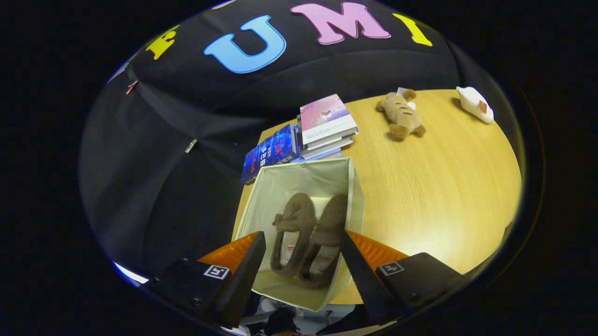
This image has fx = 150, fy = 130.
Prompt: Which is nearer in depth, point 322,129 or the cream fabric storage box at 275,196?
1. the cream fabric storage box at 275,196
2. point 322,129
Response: 1.

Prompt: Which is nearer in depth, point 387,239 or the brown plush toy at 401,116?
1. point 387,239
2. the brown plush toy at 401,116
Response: 1.

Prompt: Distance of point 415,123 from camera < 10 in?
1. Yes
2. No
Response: 2.

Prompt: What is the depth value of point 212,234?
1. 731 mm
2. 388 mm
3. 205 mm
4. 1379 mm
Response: 1.

